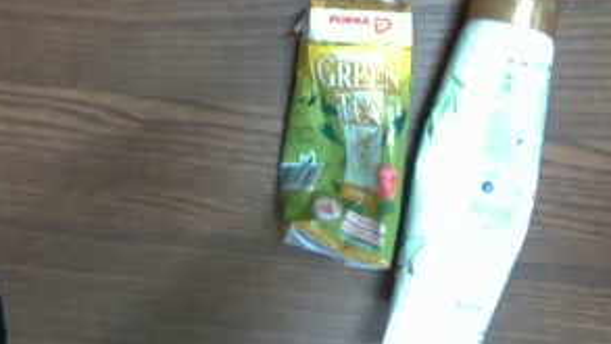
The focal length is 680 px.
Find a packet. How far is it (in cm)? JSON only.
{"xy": [347, 132], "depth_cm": 34.0}
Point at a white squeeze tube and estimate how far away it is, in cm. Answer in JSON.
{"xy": [480, 151], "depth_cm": 35.0}
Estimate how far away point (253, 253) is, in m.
0.373
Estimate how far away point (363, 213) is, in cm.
33.1
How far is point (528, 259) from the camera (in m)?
0.387
